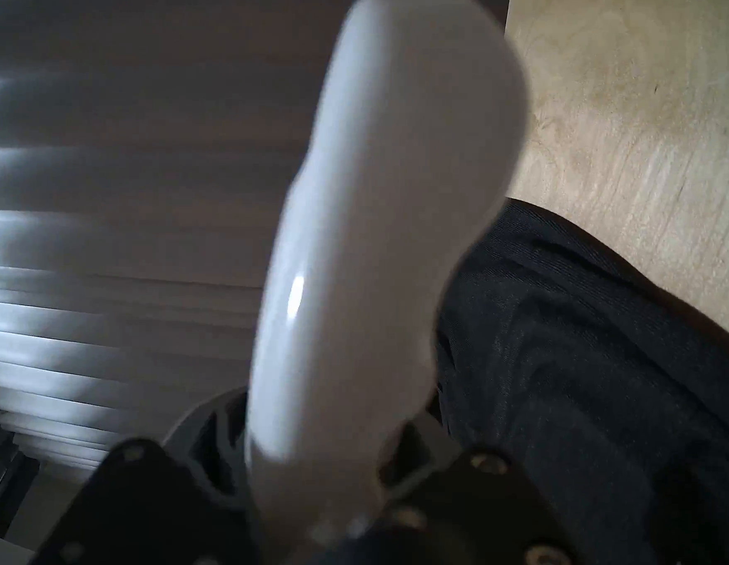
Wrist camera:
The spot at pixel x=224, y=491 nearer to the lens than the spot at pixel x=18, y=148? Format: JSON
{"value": true}
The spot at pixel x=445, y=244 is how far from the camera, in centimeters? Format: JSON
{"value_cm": 6.9}
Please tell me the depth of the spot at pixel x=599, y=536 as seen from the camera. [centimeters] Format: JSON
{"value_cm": 19.7}
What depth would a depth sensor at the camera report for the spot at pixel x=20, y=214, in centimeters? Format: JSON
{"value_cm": 116.9}
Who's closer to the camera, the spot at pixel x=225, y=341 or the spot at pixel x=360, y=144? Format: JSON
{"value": "spot at pixel x=360, y=144"}
